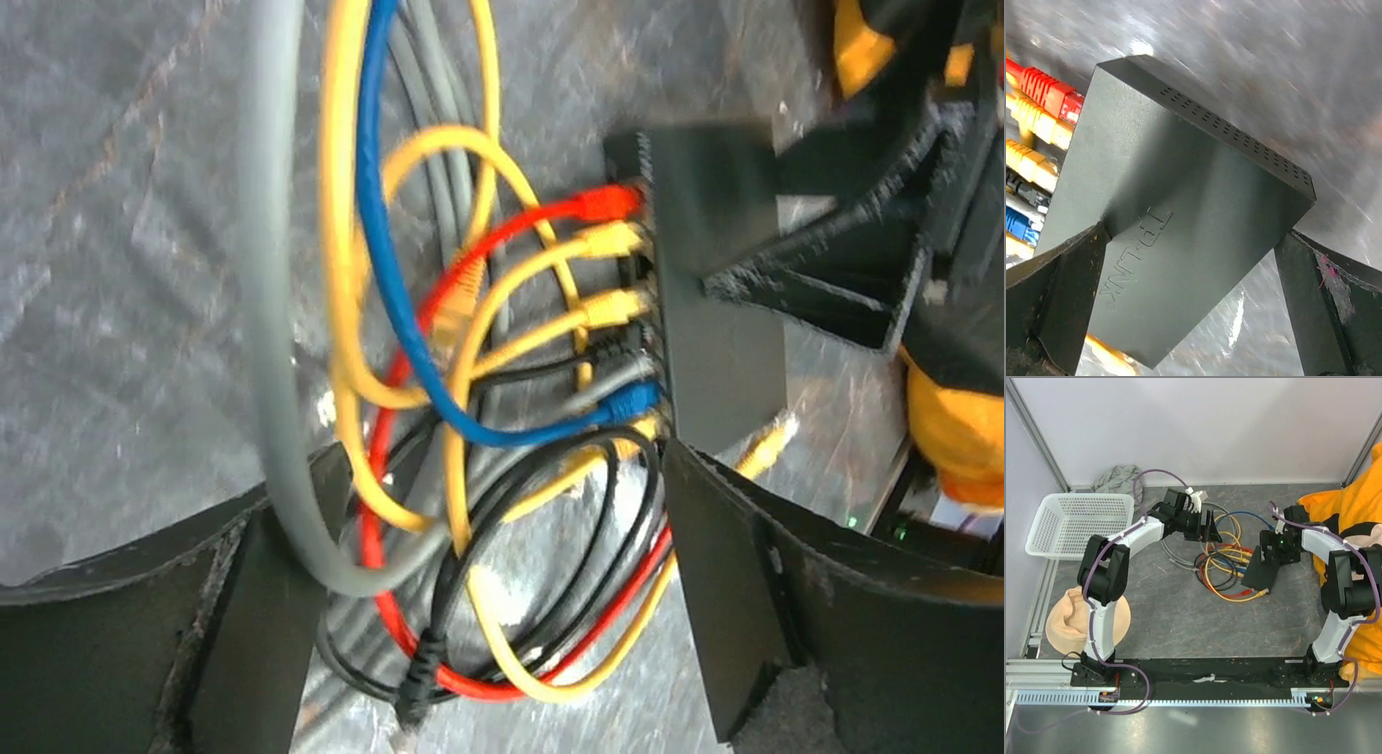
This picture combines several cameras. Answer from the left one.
**Question:** distance camera the switch at 714,298
a) 29 centimetres b) 99 centimetres c) 183 centimetres d) 54 centimetres
**Answer:** a)

**Question:** Lateral shift needed to align the end effector with the switch at 714,298?
a) left 10 centimetres b) right 10 centimetres
**Answer:** b)

